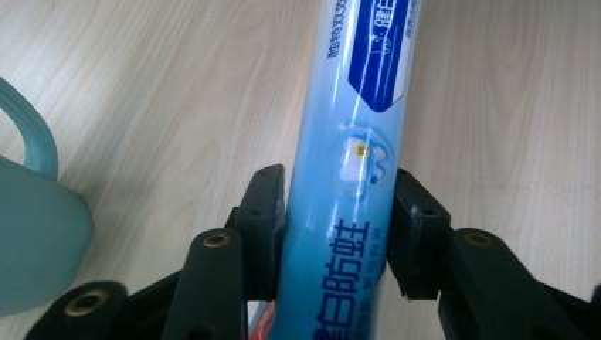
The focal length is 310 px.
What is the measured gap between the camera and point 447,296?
0.233ft

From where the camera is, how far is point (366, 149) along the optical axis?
0.076m

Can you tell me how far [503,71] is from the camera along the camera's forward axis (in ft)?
0.632

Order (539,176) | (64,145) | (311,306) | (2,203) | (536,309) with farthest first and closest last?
(64,145)
(539,176)
(2,203)
(311,306)
(536,309)

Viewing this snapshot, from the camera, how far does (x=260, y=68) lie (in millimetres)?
208

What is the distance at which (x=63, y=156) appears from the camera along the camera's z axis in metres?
0.195

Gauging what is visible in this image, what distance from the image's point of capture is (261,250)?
0.074 meters

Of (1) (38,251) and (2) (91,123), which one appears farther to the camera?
(2) (91,123)

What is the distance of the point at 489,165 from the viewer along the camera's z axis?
0.575ft

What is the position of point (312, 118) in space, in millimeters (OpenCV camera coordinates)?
(3, -14, 80)

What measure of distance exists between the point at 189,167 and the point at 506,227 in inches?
7.21

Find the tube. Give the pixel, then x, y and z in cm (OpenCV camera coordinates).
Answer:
(347, 142), at (1.2, -0.7, 7.6)

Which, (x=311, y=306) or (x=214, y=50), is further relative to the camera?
(x=214, y=50)

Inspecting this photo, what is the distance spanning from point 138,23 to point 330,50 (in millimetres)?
212

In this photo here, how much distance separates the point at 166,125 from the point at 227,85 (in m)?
0.047

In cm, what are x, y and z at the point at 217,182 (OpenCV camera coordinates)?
(-5.0, 0.7, 18.4)

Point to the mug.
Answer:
[36,234]

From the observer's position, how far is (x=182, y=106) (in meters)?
0.202
